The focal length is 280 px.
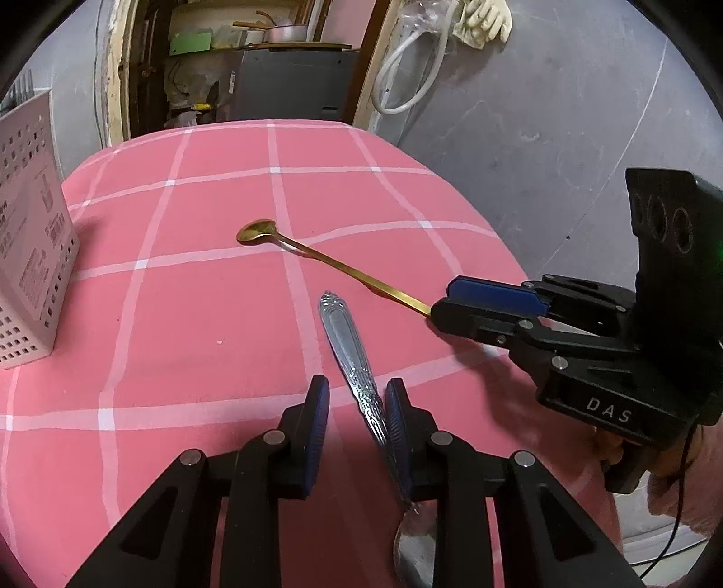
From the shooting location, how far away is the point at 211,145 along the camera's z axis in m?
0.23

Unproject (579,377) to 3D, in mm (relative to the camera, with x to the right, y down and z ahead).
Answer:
(78, 22, 72)

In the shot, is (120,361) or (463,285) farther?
(463,285)

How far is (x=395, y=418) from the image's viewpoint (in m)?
0.10

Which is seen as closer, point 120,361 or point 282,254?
point 120,361

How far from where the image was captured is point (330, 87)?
0.84m

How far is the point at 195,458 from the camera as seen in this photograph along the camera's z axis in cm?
6.3

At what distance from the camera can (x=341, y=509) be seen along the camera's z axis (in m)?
0.09

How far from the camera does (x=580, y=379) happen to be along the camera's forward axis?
72mm

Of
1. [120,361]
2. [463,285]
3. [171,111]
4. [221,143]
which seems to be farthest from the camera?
[171,111]

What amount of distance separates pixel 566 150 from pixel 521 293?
0.50m

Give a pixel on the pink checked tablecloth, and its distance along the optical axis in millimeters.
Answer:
[190,290], 138 millimeters

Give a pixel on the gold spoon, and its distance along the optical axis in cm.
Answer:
(316, 258), 16.8 cm

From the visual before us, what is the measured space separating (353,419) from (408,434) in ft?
0.13

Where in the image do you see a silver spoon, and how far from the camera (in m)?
(348, 348), 0.134 m

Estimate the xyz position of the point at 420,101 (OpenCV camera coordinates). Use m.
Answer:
(0.189, -0.639, 0.634)

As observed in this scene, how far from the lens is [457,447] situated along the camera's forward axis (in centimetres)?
7.2

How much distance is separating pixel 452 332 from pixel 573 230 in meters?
0.50

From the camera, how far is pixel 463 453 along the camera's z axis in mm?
69

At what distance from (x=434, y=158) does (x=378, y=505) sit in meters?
0.81
